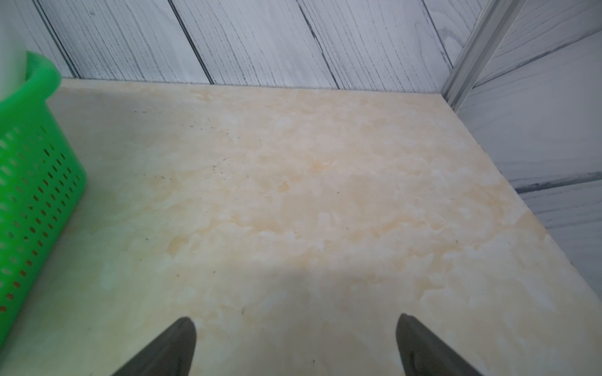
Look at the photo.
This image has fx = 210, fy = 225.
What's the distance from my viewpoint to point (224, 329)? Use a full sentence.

As far as I can tell, point (224, 329) is 0.144 m from the camera.

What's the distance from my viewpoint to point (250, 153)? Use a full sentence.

As far as I can tell, point (250, 153) is 0.250 m from the camera.

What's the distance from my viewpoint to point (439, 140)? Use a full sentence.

As far as I can tell, point (439, 140) is 0.286 m from the camera.

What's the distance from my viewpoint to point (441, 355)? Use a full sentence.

As far as I can tell, point (441, 355) is 0.068 m from the camera.

